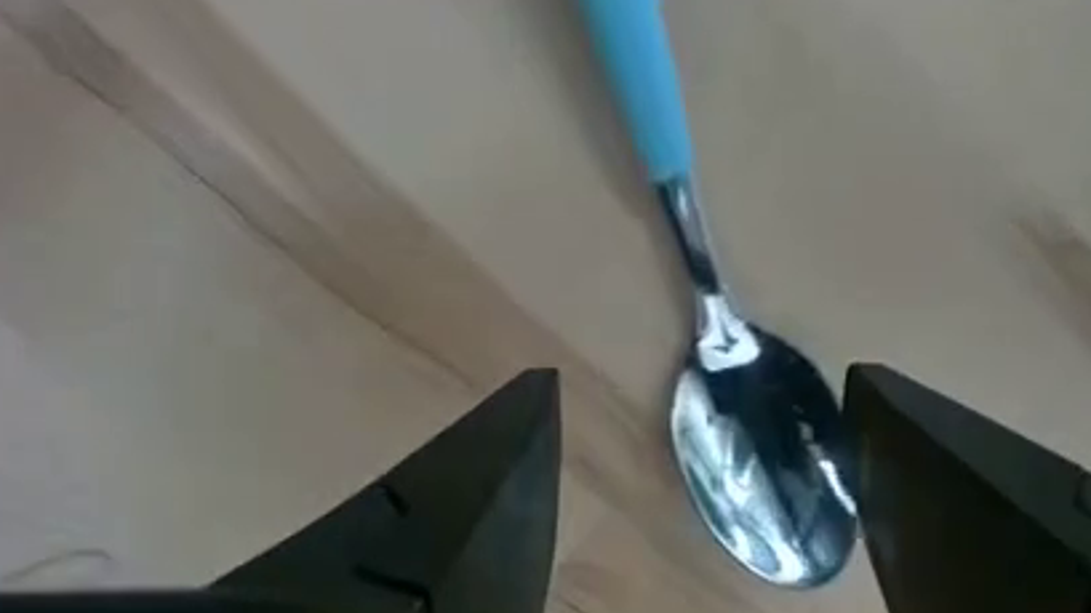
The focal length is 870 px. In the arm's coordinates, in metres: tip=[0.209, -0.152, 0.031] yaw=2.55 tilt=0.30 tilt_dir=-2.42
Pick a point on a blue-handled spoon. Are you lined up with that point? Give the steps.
Blue-handled spoon: pixel (684, 259)
Where the gripper would land: (679, 360)
Gap right in the image ≈ 0.000 m
Gap up in the image ≈ 0.017 m
Image right, in the arm's axes = (cos(yaw), sin(yaw)) = (cos(2.55), sin(2.55)) = (-0.830, 0.558)
Image up, in the arm's axes = (-sin(yaw), cos(yaw)) = (-0.558, -0.830)
Move = gap right · image right + gap up · image up = 0.000 · (-0.830, 0.558) + 0.017 · (-0.558, -0.830) = (-0.009, -0.014) m
Goal = tip + move = (0.209, -0.152) + (-0.009, -0.014) = (0.200, -0.166) m
Distance to move = √((-0.009)² + (-0.014)²) = 0.017 m
Lined up (within 0.02 m)? 0.017 < 0.02, so yes
